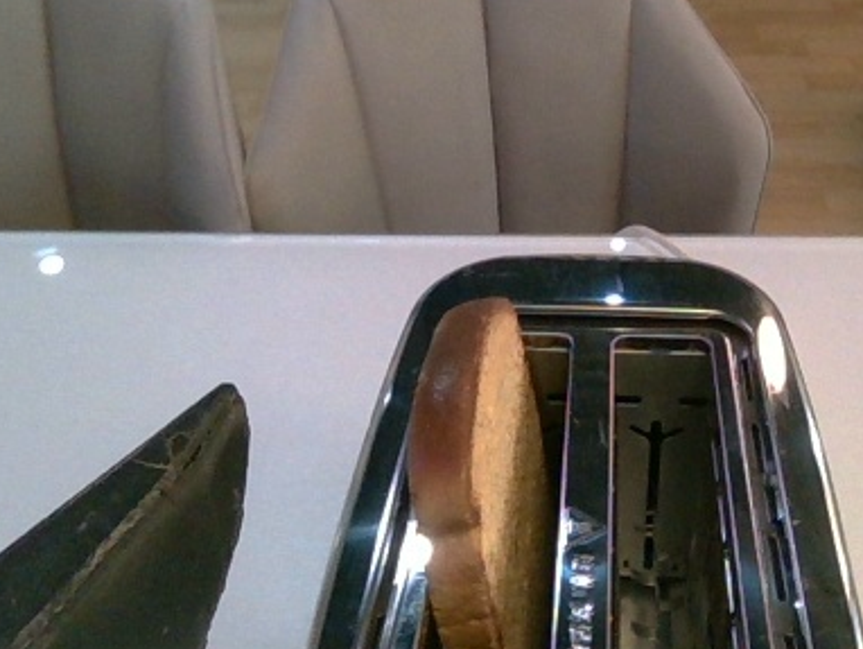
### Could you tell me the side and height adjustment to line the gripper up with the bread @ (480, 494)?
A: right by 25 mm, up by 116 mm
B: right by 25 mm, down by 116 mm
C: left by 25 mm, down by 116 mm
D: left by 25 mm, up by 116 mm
C

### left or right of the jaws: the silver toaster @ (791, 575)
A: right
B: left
A

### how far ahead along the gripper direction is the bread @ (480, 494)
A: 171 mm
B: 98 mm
B

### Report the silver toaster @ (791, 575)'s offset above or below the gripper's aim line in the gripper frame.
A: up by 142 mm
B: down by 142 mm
B

